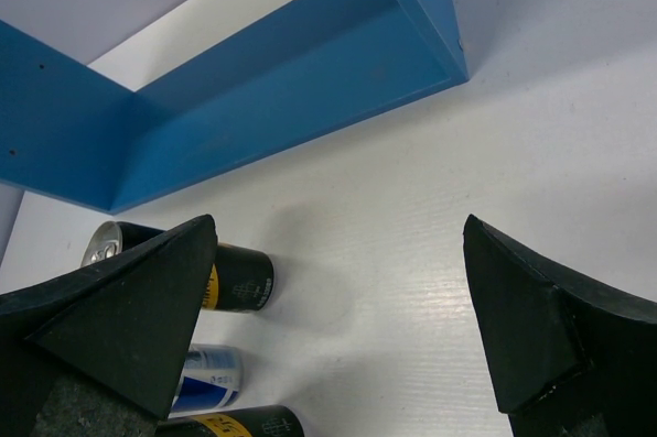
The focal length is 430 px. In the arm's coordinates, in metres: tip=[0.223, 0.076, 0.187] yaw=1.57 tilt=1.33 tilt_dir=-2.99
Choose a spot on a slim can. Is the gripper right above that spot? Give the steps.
Slim can: pixel (264, 424)
Where the gripper would land: (496, 295)
Gap right in the picture ≈ -0.158 m
Gap up in the picture ≈ -0.083 m
Picture right, in the arm's axes = (cos(yaw), sin(yaw)) = (cos(1.57), sin(1.57)) = (0.001, 1.000)
Picture up, in the arm's axes = (-sin(yaw), cos(yaw)) = (-1.000, 0.001)
Move = gap right × picture right + gap up × picture up = -0.158 × (0.001, 1.000) + (-0.083) × (-1.000, 0.001) = (0.083, -0.158) m
Target = tip + move = (0.223, 0.076) + (0.083, -0.158) = (0.306, -0.082) m
Distance to move = √(0.083² + (-0.158)²) = 0.178 m
Lined up (within 0.02 m)? 0.178 ≥ 0.02, so no
